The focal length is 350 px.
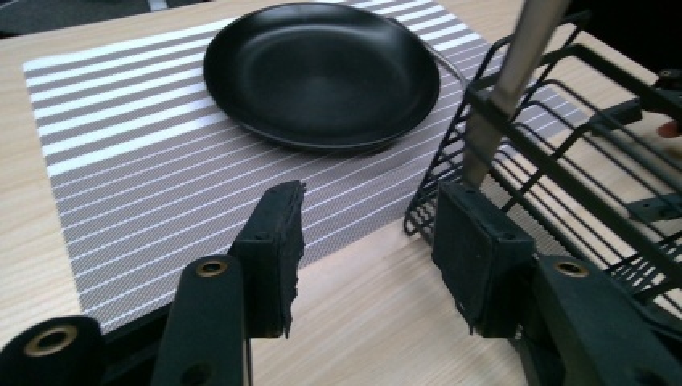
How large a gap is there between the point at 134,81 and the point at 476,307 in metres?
0.350

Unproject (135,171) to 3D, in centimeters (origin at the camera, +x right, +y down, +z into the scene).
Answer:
(-15.5, -1.7, 26.2)

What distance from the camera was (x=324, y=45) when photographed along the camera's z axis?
0.354 m

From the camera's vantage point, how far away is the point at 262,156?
0.918 ft

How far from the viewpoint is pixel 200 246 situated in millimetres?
233

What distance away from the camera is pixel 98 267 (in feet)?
0.718

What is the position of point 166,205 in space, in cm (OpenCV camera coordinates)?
(-12.5, 0.8, 24.8)

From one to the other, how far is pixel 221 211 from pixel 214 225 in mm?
12

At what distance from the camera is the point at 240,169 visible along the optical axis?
0.271m

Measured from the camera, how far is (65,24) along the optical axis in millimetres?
1367

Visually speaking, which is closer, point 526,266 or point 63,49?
point 526,266

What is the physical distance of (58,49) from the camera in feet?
1.097

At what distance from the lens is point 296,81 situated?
1.066 feet

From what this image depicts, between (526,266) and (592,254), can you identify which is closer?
(526,266)

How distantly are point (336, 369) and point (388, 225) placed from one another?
10.2 cm

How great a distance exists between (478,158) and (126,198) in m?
0.235

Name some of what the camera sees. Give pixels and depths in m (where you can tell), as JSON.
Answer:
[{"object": "grey metal bar", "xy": [515, 73], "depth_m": 0.119}, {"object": "rack", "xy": [578, 161]}, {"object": "plate", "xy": [322, 73], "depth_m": 0.334}]

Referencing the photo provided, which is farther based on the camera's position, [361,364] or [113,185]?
[113,185]
